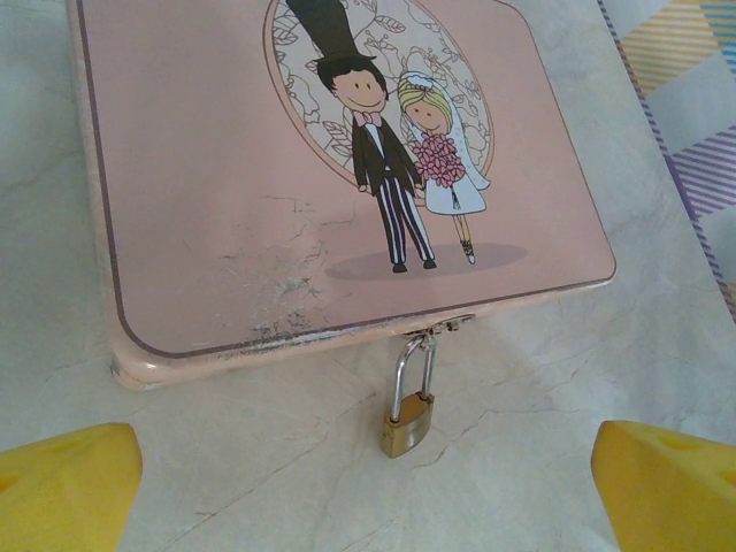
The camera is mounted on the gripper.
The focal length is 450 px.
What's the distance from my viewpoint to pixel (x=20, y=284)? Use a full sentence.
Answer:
Pixel (x=20, y=284) sits 17.7 cm from the camera.
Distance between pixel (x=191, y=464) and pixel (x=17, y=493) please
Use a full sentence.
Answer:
Measured point to point, pixel (x=191, y=464) and pixel (x=17, y=493) are 13.7 cm apart.
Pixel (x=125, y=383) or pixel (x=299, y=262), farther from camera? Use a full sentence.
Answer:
Ranking pixel (x=125, y=383) and pixel (x=299, y=262) by depth, the farther comes out as pixel (x=125, y=383).
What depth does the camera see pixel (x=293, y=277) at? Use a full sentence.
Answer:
Seen from the camera, pixel (x=293, y=277) lies at a depth of 14.4 cm.
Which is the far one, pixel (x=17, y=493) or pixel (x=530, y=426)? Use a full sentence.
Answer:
Seen from the camera, of pixel (x=17, y=493) and pixel (x=530, y=426) the further one is pixel (x=530, y=426).
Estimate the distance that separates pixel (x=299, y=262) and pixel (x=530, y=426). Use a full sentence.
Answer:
distance from pixel (x=299, y=262) to pixel (x=530, y=426) is roughly 22.4 cm
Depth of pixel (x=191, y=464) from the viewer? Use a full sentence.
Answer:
In this image, the depth of pixel (x=191, y=464) is roughly 19.0 cm.
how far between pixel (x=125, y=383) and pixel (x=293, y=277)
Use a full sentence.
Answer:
The distance of pixel (x=125, y=383) from pixel (x=293, y=277) is about 9.0 cm.
